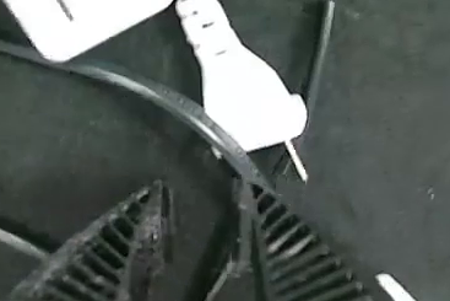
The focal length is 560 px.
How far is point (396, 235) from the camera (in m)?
0.18
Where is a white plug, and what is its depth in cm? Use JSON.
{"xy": [247, 98], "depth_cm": 14.0}
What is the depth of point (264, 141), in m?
0.15
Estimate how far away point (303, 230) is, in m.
0.11
